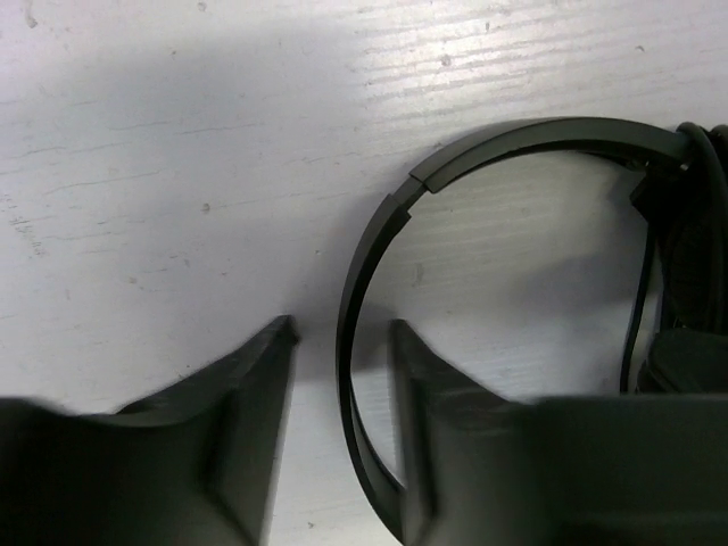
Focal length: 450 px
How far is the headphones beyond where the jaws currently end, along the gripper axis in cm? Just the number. 1.9
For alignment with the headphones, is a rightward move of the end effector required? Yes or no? yes
